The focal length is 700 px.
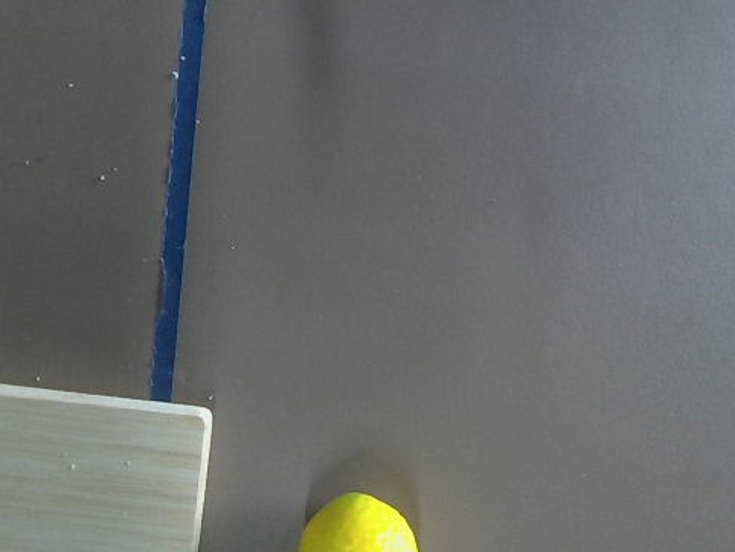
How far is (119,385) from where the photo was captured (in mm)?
321

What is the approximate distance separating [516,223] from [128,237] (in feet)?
0.578

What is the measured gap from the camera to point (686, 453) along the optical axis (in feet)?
1.086

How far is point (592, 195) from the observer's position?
323 mm

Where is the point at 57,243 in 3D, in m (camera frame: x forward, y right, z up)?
(0.317, -0.140, 0.015)

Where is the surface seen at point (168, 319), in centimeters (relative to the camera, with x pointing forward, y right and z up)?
(32.0, -9.0, -2.0)

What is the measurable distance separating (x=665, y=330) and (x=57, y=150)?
29.0 cm

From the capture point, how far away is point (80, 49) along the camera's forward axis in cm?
31.3

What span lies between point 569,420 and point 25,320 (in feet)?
0.829

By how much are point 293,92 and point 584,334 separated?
0.569ft

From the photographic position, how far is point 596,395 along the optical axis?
328mm

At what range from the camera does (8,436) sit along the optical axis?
1.011 feet

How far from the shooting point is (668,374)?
1.079 feet

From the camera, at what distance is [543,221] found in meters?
0.323

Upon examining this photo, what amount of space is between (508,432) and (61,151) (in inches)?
9.45

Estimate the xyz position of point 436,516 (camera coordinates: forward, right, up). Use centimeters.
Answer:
(32.8, 3.2, -11.1)

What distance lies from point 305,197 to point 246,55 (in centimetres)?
6.9

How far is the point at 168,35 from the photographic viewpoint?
31.4 centimetres
